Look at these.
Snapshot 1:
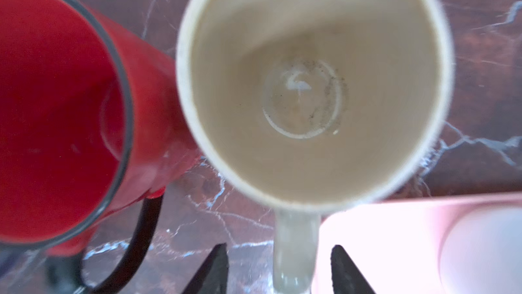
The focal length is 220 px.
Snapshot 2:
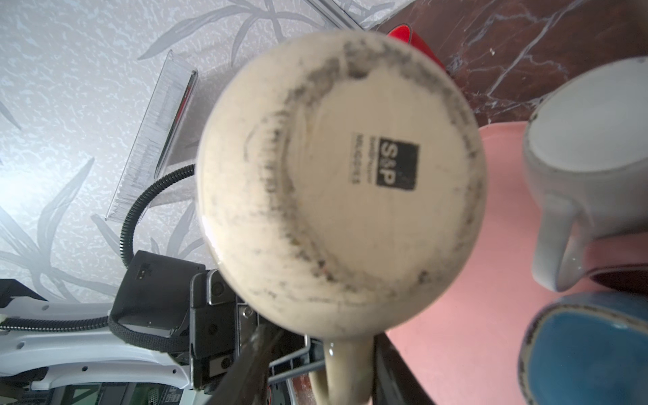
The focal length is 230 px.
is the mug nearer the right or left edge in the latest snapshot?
right
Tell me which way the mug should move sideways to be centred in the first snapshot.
right
